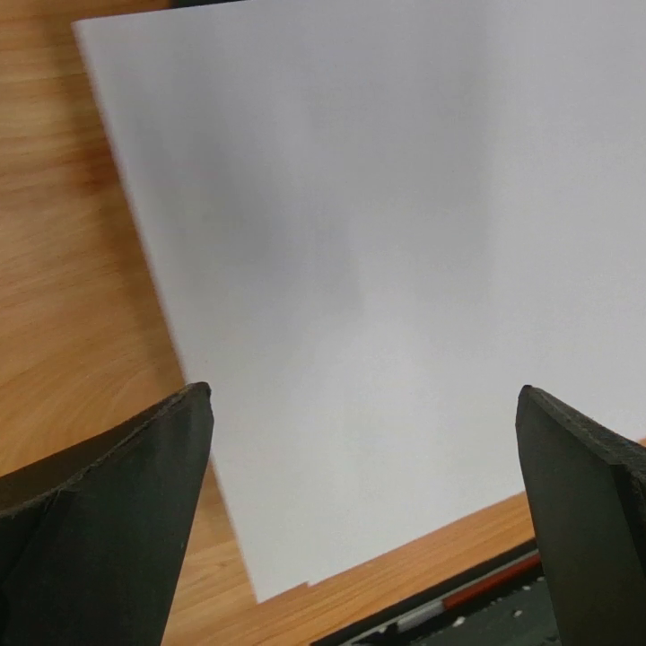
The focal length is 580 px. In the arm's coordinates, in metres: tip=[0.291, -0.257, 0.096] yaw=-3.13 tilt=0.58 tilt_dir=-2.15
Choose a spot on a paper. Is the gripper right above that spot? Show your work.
Paper: at (467, 189)
Spot straight below the gripper: (286, 292)
Error right in the picture: about 0.076 m
Error up in the picture: about 0.036 m
Picture right, in the arm's axes = (cos(yaw), sin(yaw)) = (cos(-3.13), sin(-3.13)) = (-1.000, -0.012)
Picture up, in the arm's axes = (-sin(yaw), cos(yaw)) = (0.012, -1.000)
Move = error right * picture right + error up * picture up = 0.076 * (-1.000, -0.012) + 0.036 * (0.012, -1.000) = (-0.076, -0.037) m
New position = tip + move = (0.291, -0.257) + (-0.076, -0.037) = (0.215, -0.294) m
Length of the move = sqrt((-0.076)^2 + (-0.037)^2) = 0.085 m
Lined up (within 0.02 m)? 0.085 >= 0.02, so no
